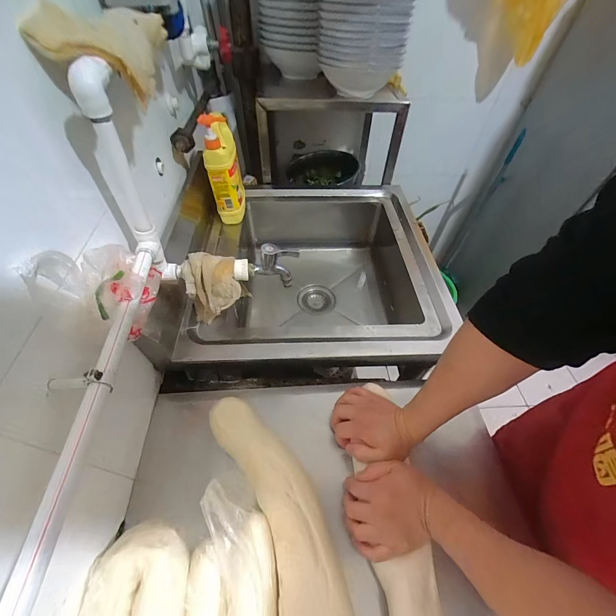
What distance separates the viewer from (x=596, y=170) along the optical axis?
1304 millimetres

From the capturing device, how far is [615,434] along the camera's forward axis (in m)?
0.322

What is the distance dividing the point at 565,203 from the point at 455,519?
1661mm

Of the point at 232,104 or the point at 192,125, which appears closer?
the point at 192,125

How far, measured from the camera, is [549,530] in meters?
0.422

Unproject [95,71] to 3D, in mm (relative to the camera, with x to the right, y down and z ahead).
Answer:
(-200, -223, 273)

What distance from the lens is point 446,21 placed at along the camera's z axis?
94.8cm

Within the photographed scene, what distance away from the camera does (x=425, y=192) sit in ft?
4.747

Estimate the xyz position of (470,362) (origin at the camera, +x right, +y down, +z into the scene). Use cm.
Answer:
(20.0, 6.7, 35.8)

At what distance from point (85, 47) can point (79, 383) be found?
1.086 ft

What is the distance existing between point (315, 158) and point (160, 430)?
1.034 meters

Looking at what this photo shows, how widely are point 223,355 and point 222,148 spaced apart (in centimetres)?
45.0

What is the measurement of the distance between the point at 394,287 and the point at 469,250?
964 millimetres

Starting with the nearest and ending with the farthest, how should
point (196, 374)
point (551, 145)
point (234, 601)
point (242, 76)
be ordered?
point (234, 601) < point (196, 374) < point (242, 76) < point (551, 145)

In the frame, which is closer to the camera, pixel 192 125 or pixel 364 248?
pixel 192 125

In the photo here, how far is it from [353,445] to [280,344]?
210mm

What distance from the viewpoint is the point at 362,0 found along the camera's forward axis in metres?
0.513

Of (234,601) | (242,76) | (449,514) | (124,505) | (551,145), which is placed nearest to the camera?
(234,601)

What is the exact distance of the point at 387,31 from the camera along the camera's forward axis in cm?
60.2

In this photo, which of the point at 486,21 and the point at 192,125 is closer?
the point at 192,125

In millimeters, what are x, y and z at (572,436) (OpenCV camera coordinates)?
(371, 180, 407)

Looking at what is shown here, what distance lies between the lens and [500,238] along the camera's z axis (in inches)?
60.49

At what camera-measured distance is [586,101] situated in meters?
1.157
